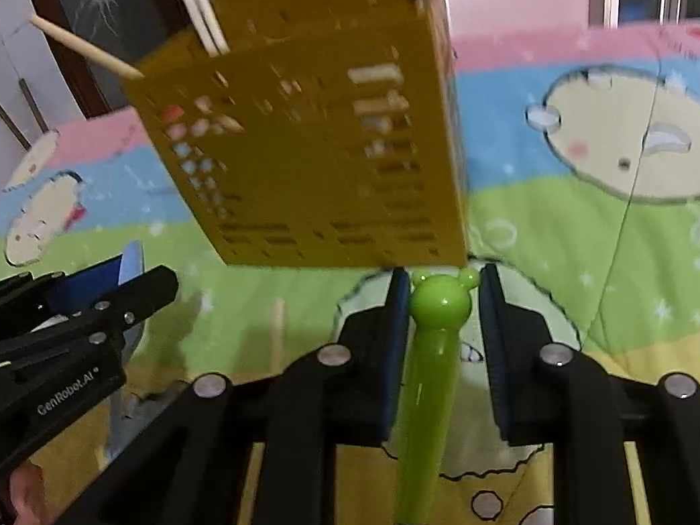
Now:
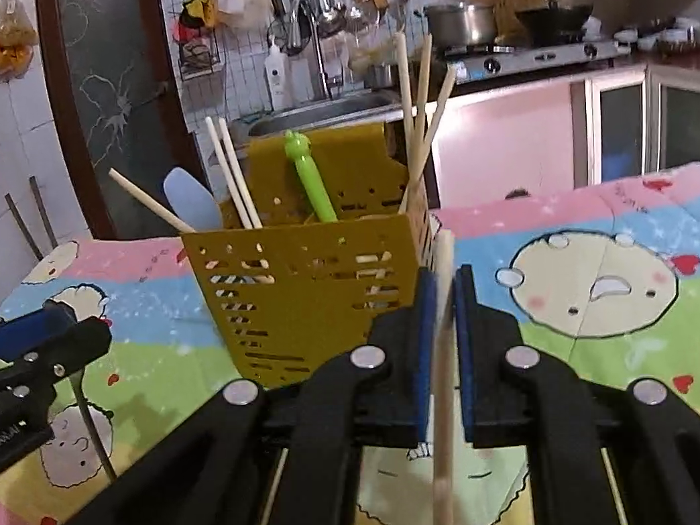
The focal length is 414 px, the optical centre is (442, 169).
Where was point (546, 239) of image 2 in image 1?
[585, 76]
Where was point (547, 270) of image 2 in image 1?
[588, 113]
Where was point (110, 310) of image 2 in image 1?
[85, 196]
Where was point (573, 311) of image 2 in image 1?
[624, 164]
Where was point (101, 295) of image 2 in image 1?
[77, 181]
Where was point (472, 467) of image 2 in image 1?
hidden
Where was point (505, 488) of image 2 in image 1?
hidden
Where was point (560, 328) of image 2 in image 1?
[609, 184]
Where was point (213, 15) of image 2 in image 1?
out of view
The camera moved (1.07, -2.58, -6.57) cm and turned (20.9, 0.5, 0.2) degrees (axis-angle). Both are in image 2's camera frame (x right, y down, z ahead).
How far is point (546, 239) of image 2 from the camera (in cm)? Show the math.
In image 1: (585, 76)
Lens distortion: too large to triangulate
Depth by eye ≈ 38.1 cm
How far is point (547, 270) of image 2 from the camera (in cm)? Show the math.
In image 1: (588, 113)
Lens distortion: too large to triangulate
Depth by eye ≈ 34.2 cm
